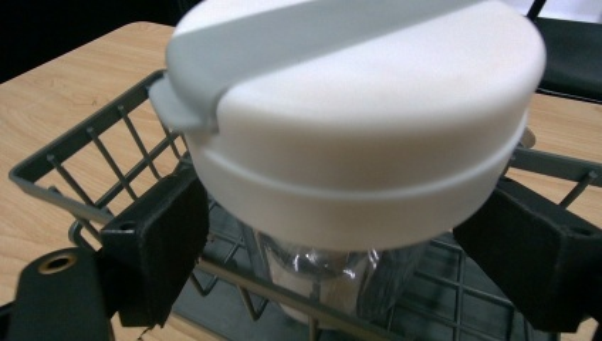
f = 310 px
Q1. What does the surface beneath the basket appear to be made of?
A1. The surface appears to be made of wood or a wood-grain laminate.

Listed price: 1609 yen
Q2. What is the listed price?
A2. The listed price is 1609 yen.

Q3. At what distance from the camera does the spot at pixel [33, 94] appear? Use a full sentence.
A3. The distance between the lens and the spot at pixel [33, 94] is 357 mm.

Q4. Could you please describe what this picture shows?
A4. A white and grey lidded transparent container is positioned between two black gripper fingers, above or within a grey wire-style basket on a light wood-grain surface.

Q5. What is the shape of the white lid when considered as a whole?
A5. The white lid is round, resembling a short cylinder.

